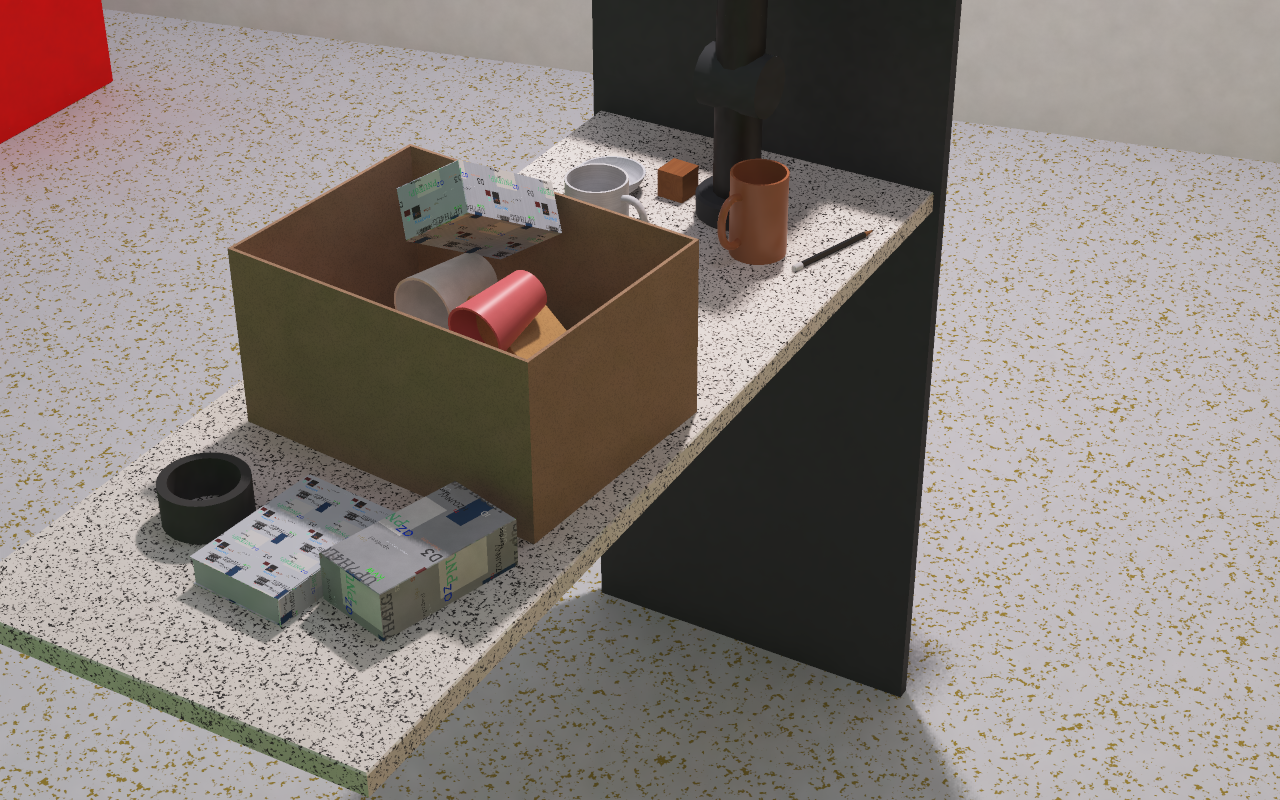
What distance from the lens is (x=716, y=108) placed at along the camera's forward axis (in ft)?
9.087

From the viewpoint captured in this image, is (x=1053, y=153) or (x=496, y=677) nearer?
(x=496, y=677)

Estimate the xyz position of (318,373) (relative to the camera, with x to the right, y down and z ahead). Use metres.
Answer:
(-0.341, -0.028, 2.347)

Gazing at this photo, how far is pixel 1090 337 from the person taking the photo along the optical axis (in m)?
4.261

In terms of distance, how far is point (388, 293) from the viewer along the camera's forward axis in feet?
8.512

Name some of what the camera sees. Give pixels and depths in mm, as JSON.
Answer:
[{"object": "mug", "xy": [756, 212], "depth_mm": 2711}, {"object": "cup", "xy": [501, 308], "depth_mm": 2275}]

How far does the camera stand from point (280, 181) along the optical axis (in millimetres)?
4817

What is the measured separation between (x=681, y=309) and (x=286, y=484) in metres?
0.461

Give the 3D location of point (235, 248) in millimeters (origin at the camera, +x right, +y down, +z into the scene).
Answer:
(-429, -161, 2344)

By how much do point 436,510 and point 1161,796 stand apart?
144.5 cm

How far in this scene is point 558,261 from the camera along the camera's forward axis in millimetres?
2486

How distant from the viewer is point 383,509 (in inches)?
89.00

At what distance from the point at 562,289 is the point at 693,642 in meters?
1.125

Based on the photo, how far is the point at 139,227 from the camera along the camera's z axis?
464.4cm

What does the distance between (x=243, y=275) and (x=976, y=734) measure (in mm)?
1478

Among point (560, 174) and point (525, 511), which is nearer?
point (525, 511)

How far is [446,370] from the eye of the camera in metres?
2.223
